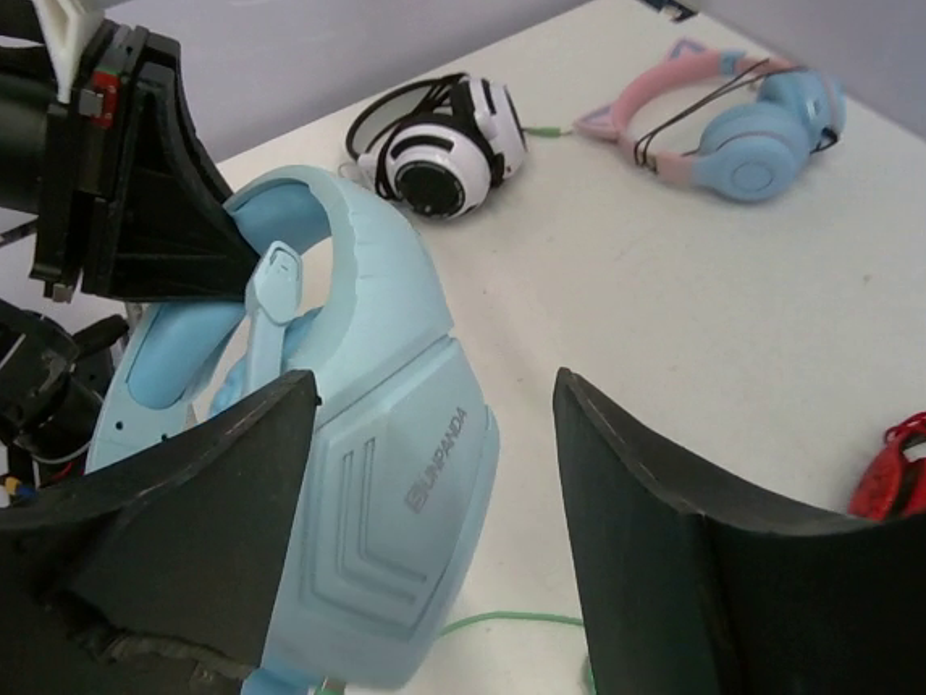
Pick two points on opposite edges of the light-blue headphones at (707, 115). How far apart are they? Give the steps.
Physical size ≈ 20.3 cm
Endpoints: (622, 93), (827, 148)
Apparent size = sqrt((827 - 622)^2 + (148 - 93)^2) = 212 px
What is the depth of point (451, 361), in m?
0.201
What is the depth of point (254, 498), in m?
0.107
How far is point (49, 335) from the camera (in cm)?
43.6
